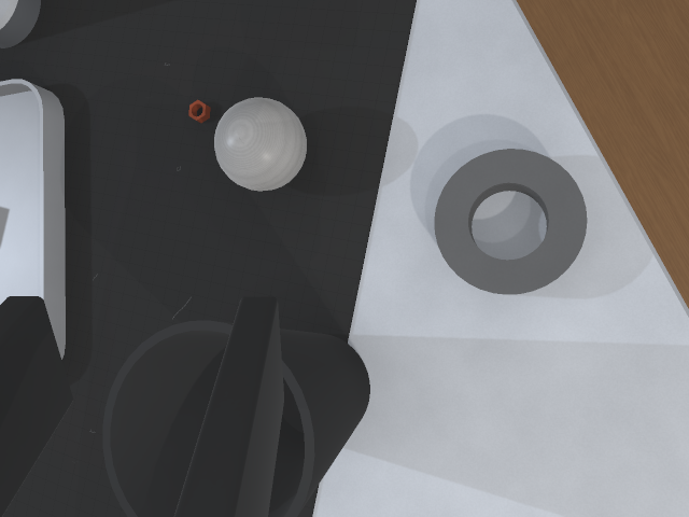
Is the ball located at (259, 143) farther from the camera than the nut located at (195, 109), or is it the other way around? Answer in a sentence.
Comparing how far the ball located at (259, 143) and the nut located at (195, 109) are from the camera, the farther is the nut.
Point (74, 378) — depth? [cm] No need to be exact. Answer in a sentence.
The estimated depth of point (74, 378) from the camera is 31 cm.
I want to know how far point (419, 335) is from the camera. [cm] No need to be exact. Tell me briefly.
Measured from the camera, point (419, 335) is 26 cm away.
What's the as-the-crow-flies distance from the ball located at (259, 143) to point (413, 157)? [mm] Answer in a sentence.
The Euclidean distance from the ball located at (259, 143) to point (413, 157) measures 73 mm.
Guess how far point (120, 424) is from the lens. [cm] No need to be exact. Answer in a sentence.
Seen from the camera, point (120, 424) lies at a depth of 18 cm.
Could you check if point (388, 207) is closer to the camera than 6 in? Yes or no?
no
